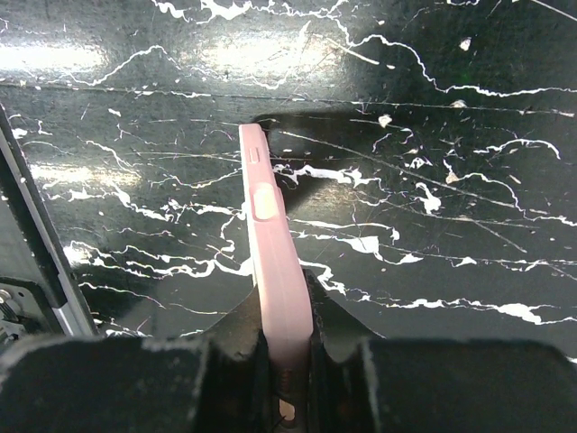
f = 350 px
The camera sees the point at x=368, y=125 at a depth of 18.9 centimetres.
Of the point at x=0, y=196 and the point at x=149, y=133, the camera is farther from the point at x=0, y=196.
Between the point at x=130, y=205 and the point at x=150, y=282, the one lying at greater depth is the point at x=150, y=282.
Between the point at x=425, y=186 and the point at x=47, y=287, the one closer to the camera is the point at x=425, y=186.
